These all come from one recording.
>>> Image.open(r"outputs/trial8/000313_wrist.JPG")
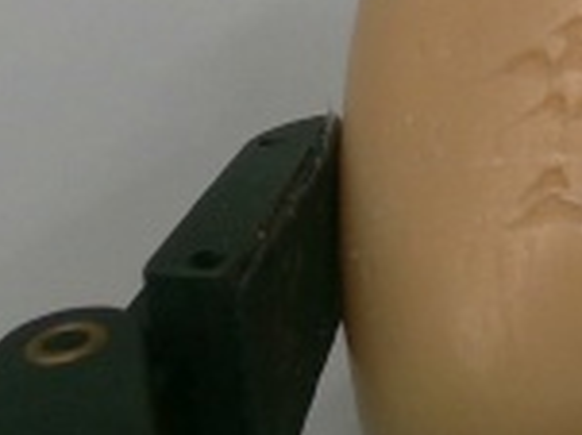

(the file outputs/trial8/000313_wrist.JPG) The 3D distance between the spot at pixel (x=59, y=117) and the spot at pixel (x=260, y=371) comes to 11.7cm.
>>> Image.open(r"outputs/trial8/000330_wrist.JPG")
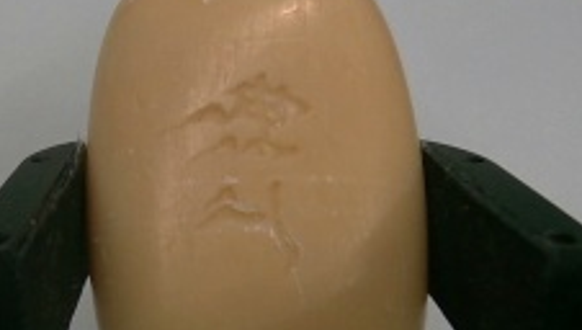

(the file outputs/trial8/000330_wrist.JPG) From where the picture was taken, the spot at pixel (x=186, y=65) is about 8.3cm away.
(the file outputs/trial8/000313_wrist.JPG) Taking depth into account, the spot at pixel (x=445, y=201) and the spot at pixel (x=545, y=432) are 2.3cm apart.
